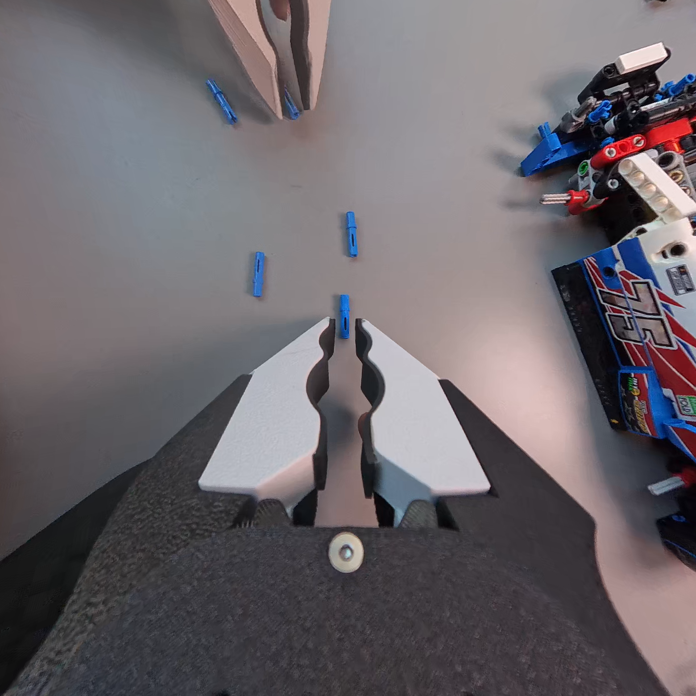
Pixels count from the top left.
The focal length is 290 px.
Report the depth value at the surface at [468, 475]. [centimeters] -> About 6.6 centimeters.
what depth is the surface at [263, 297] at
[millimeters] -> About 160 millimeters.
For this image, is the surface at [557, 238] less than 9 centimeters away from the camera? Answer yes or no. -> No.
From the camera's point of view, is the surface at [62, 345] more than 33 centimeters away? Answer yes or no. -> No.
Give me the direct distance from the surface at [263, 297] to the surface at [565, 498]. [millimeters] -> About 148 millimeters.
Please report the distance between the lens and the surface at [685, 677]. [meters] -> About 0.162 meters.
